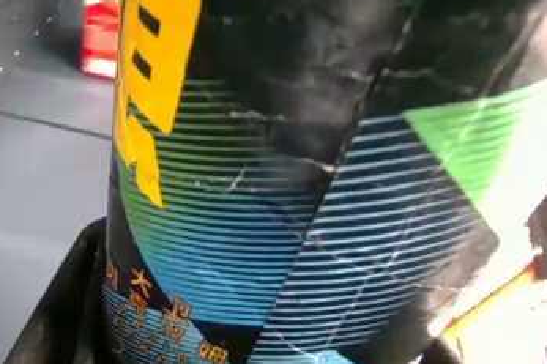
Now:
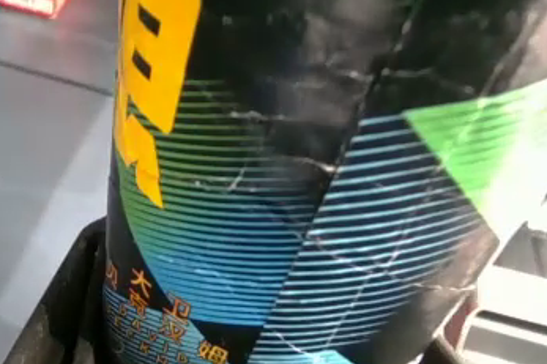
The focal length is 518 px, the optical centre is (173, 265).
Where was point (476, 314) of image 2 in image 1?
out of view
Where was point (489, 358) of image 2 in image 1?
out of view
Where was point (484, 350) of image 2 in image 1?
out of view
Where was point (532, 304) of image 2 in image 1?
out of view
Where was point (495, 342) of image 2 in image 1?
out of view
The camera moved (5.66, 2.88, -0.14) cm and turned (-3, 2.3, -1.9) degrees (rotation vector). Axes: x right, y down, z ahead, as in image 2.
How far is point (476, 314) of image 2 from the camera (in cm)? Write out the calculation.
In image 1: out of view, so can't triangulate
Estimated depth: about 40.4 cm
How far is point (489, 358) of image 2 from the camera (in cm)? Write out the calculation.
In image 1: out of view, so can't triangulate
Estimated depth: about 39.3 cm
